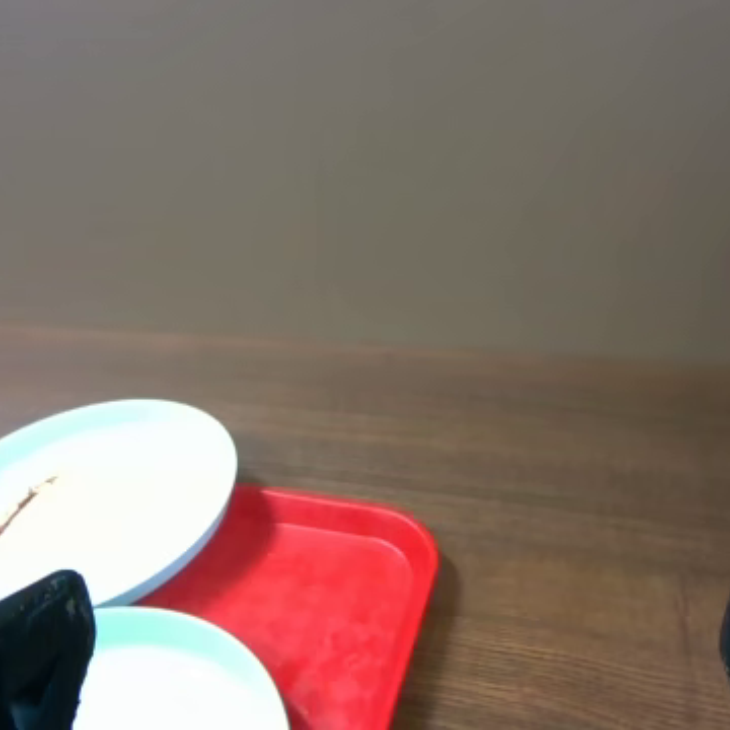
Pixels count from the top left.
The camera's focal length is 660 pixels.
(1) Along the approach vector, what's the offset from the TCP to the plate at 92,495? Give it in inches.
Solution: The plate at 92,495: 10.5 inches.
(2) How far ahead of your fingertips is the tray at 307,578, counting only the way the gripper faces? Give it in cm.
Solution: 20.1 centimeters forward.
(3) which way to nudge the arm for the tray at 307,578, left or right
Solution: Pretty sure it's left.
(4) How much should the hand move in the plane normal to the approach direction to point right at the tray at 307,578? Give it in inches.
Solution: The gripper should go 2.2 inches left and 7.1 inches down.
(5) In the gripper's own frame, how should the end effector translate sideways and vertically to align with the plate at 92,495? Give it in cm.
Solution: Shift 20.0 centimeters left and 17.5 centimeters down.
